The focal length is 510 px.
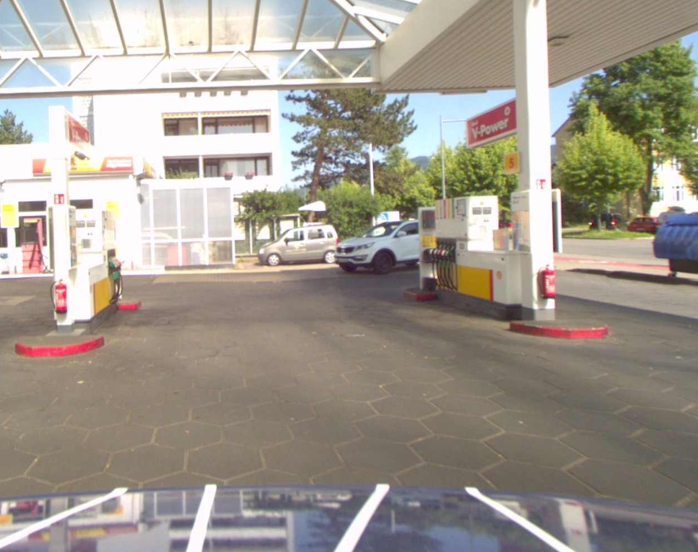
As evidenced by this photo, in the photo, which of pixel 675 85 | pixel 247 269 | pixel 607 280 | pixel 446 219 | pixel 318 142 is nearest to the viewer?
pixel 446 219

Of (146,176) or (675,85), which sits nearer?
(146,176)

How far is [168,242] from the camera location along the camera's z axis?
1848cm

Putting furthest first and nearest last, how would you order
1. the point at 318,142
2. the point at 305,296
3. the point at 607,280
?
1. the point at 318,142
2. the point at 607,280
3. the point at 305,296

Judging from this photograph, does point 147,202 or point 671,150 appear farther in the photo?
point 671,150

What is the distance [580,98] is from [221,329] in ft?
217

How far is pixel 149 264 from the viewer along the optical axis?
18.4m

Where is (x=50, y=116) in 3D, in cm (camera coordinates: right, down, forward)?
(-401, -214, 596)

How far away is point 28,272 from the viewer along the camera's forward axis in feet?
53.2

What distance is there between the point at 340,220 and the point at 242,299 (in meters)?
13.1

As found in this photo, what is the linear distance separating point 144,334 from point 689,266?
11.3 meters

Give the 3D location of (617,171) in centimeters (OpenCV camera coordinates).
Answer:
(1614, -681, 3771)

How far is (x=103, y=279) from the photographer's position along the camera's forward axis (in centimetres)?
794

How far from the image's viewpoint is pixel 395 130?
2998 centimetres

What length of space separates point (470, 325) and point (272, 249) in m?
13.3

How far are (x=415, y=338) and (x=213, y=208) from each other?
12890 millimetres

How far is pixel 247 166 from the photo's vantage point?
32174mm

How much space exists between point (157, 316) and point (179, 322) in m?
0.88

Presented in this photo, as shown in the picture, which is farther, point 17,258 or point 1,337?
point 17,258

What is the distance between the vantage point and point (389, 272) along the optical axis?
16.6 m

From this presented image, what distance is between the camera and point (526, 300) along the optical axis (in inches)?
322

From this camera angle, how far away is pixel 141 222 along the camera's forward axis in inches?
709

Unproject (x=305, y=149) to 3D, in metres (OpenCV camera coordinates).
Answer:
(-2.75, -7.44, 29.88)
